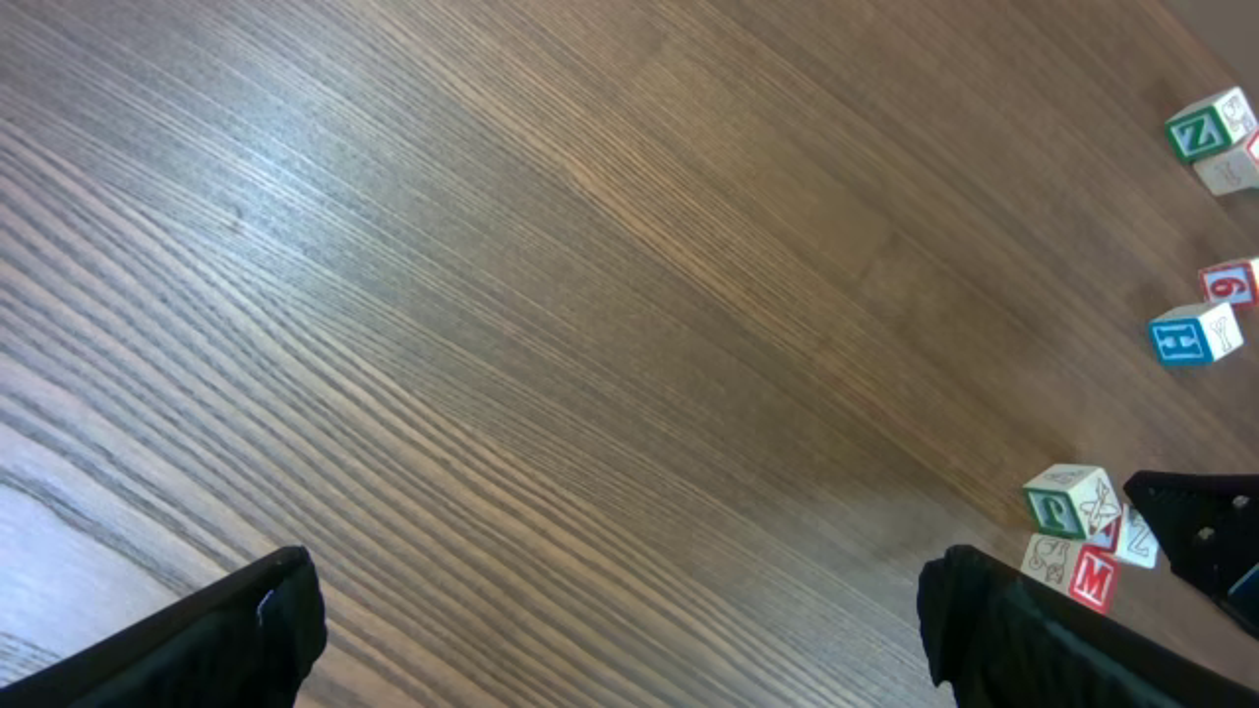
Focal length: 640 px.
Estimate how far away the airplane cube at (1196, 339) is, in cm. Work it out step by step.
Actual size ≈ 3.8 cm
Edges: (1188, 305), (1203, 364)
Size in pixels = √((1203 − 1188)² + (364 − 305)²) = 61 px
Distance = focal length × actual size ÷ size in pixels = 640 × 3.8 ÷ 61 = 39.9 cm
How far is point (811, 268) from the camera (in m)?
0.341
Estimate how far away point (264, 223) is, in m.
0.266
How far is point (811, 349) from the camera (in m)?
0.337
